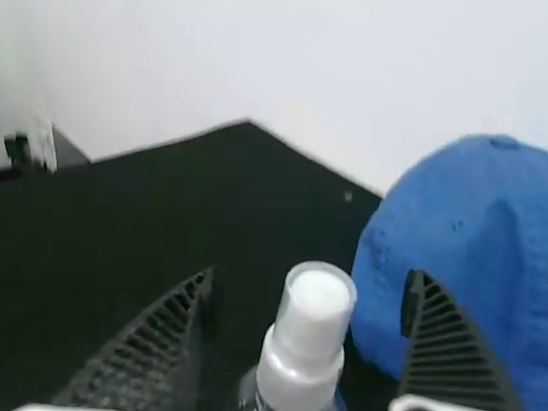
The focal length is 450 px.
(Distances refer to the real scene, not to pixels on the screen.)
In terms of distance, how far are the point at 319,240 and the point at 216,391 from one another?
6.08 inches

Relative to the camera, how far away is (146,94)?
0.78 metres

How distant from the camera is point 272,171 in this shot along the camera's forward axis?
44.3 centimetres

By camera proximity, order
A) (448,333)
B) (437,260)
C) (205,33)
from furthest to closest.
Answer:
(205,33)
(437,260)
(448,333)

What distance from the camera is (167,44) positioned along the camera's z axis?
67.0 cm

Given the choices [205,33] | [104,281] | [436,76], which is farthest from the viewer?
[205,33]

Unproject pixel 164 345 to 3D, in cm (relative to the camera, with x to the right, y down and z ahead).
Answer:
(-2.4, 3.1, 9.8)

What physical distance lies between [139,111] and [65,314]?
1.978 ft

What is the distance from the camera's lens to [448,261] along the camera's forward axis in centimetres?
22.7

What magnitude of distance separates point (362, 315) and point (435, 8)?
27.9 cm

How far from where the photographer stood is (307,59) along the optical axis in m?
0.50

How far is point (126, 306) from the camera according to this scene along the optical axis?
290 mm

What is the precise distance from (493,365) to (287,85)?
478 millimetres

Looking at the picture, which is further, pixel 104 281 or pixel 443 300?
pixel 104 281

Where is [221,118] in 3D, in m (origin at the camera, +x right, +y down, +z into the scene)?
(-0.076, -0.126, 0.648)

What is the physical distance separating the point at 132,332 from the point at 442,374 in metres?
0.07

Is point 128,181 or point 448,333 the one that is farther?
point 128,181

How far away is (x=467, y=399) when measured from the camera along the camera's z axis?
8.3 centimetres

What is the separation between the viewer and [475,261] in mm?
223

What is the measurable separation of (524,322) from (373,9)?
0.32 m

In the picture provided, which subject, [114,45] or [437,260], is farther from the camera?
[114,45]

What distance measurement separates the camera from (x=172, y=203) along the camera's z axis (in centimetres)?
38.3

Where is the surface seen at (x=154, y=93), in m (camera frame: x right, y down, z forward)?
(-0.202, -0.190, 0.755)
